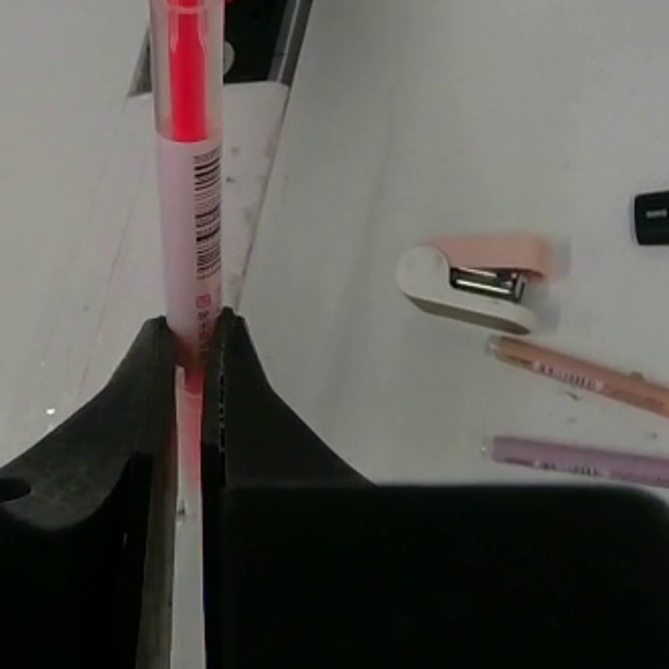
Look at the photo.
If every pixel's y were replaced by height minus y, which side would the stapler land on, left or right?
right

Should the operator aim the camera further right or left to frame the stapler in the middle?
right

